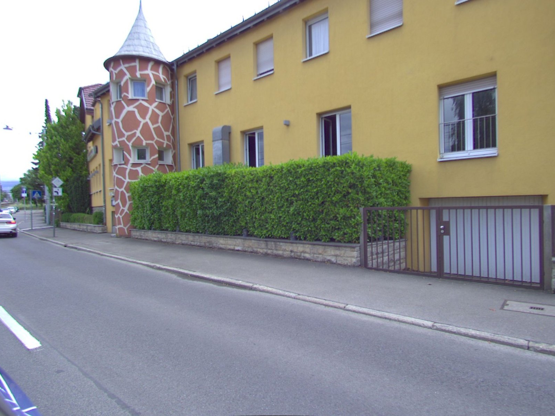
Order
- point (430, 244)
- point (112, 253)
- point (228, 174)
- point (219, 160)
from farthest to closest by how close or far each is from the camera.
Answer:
point (219, 160) > point (112, 253) > point (228, 174) > point (430, 244)

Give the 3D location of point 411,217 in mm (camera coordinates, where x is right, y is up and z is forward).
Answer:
(3712, -262, 9641)

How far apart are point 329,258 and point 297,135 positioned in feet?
17.8

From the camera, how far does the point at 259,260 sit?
919 cm

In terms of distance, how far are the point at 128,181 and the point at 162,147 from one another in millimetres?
2191

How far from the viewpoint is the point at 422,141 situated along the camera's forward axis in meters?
9.38

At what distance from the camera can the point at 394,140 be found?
389 inches

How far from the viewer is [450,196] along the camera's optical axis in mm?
8960

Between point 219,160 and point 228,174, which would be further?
point 219,160

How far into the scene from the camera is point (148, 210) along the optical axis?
14250mm

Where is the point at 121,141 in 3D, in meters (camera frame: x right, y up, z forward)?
(-7.25, 2.99, 16.00)

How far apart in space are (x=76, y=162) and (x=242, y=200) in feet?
68.6

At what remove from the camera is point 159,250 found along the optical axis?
12.2 meters

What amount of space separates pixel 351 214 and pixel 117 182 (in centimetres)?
1241

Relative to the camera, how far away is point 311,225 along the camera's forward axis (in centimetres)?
877

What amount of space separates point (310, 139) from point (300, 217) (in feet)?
12.6

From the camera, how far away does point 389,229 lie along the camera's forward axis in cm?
896

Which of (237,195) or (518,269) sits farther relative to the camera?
(237,195)

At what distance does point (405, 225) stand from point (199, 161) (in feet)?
36.7

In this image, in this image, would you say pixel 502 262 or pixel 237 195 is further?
pixel 237 195

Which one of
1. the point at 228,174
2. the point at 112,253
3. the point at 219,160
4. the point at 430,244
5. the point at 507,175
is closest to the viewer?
the point at 507,175

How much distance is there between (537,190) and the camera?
25.5 feet

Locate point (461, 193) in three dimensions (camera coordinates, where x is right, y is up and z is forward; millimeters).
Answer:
(4649, 353, 8797)
